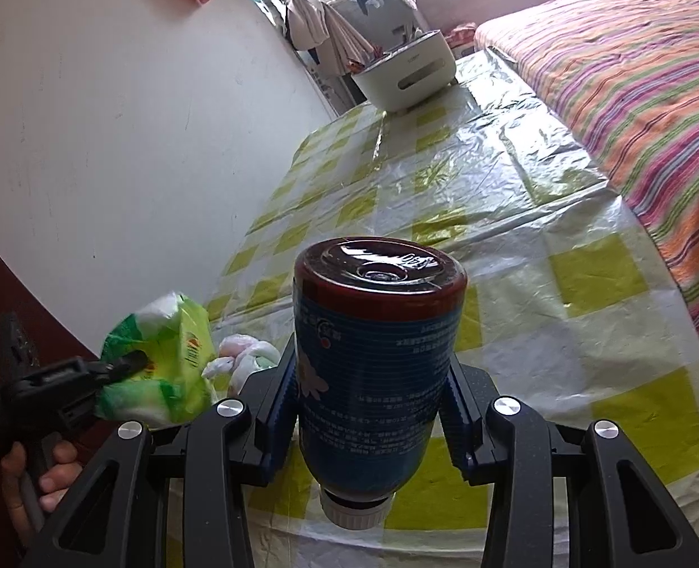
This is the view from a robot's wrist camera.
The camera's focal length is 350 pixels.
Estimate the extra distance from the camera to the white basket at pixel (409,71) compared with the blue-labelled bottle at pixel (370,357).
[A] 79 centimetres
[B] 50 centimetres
B
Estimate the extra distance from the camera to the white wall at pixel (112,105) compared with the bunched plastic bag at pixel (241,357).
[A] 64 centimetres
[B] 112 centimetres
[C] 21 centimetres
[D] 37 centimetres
D
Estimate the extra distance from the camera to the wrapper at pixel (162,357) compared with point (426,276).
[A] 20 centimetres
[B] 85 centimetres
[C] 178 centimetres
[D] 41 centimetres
A
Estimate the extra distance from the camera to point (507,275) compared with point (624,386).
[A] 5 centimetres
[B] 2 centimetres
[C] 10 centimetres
C
